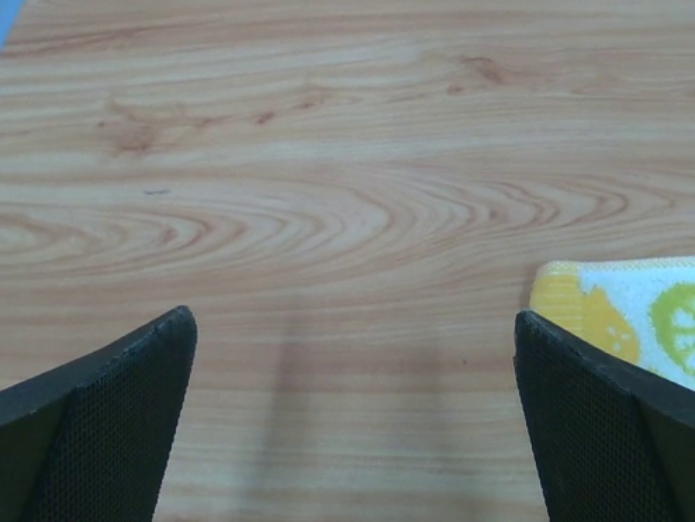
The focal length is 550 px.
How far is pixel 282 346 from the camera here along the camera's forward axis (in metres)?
0.22

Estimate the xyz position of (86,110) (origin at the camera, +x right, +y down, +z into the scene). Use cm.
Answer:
(-14.4, -8.3, 30.1)

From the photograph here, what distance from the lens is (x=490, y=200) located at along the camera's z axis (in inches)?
9.47

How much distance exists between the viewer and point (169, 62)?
30.9 cm

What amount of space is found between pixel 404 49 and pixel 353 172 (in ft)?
0.27

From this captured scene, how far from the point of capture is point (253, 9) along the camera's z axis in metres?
0.32

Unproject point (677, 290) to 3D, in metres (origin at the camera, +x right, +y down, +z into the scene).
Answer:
(0.127, 0.011, 0.207)

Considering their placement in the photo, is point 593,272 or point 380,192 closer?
point 593,272

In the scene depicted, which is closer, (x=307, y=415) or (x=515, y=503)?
(x=515, y=503)

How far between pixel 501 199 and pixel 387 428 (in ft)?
0.36

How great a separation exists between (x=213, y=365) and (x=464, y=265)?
111 millimetres

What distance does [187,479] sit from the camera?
8.09 inches

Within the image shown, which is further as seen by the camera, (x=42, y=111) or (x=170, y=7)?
(x=170, y=7)

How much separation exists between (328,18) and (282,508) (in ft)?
0.82

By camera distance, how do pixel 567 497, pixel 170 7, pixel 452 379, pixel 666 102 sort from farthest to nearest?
pixel 170 7
pixel 666 102
pixel 452 379
pixel 567 497

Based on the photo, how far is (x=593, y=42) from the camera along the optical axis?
27.3 centimetres

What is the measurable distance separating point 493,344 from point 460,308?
0.02m

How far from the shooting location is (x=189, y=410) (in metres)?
0.22

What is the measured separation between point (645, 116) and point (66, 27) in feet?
1.09

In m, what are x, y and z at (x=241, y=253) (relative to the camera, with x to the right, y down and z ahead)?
(-0.047, -0.003, 0.246)

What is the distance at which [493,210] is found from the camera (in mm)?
238

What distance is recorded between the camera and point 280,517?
195 mm

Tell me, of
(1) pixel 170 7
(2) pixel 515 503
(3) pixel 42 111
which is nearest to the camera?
(2) pixel 515 503
